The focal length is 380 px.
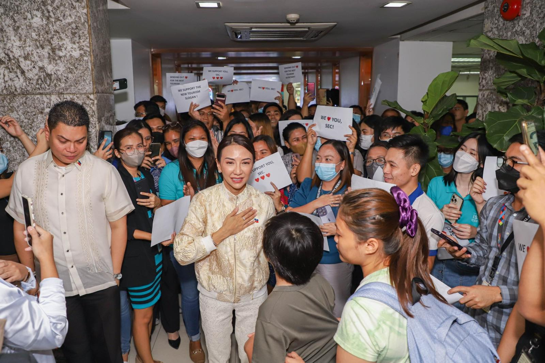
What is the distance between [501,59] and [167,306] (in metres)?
3.31

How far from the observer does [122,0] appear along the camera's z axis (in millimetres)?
4398

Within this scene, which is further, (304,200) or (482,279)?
(304,200)

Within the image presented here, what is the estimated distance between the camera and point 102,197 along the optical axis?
7.18ft

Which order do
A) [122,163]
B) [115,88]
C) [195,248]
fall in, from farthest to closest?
[115,88], [122,163], [195,248]

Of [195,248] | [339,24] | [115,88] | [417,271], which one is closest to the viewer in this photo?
[417,271]

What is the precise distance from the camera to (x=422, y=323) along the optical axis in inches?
44.3

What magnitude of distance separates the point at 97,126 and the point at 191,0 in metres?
2.18

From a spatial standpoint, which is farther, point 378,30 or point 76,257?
point 378,30

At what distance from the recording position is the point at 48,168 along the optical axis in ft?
6.81

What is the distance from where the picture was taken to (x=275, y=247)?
160cm

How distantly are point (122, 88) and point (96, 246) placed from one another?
9.27ft

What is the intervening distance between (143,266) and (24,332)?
4.41 feet

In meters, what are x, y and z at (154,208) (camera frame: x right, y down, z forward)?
(-0.84, 0.19, 2.72)

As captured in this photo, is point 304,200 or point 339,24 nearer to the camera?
point 304,200

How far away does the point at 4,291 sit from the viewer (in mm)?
1193

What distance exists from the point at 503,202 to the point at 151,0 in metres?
4.18

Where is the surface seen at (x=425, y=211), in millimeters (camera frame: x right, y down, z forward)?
(867, 171, 2168)

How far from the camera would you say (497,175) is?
6.31ft

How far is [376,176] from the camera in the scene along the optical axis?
283cm

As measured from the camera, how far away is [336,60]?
11500mm

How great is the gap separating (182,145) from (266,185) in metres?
0.73

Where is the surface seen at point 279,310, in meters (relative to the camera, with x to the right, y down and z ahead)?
(0.03, 0.51, 1.49)
